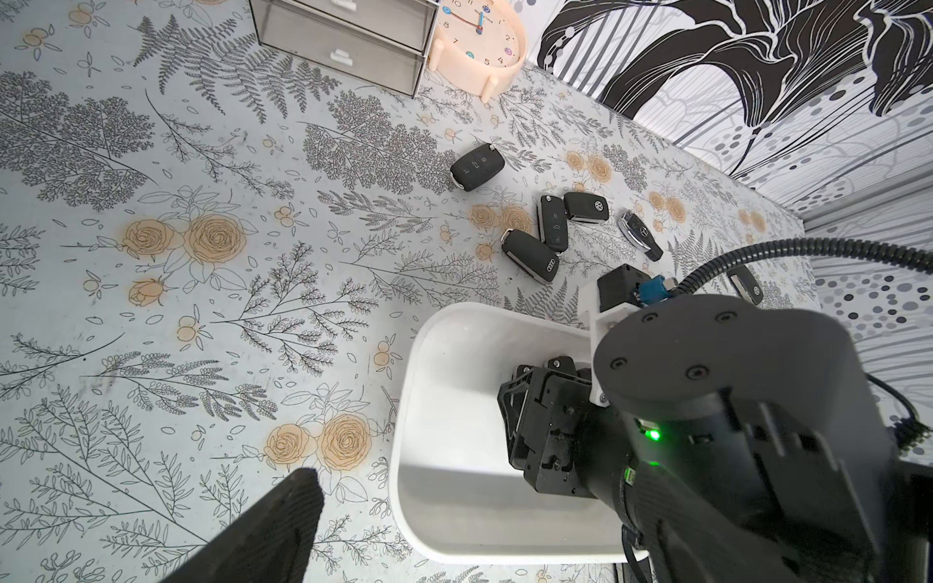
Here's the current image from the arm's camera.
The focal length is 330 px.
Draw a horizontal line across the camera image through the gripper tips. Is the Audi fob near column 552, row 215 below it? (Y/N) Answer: N.
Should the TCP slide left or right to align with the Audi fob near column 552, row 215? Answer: Right.
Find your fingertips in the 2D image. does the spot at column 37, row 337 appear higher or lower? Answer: Higher.
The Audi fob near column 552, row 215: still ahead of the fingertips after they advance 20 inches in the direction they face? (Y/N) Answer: N.
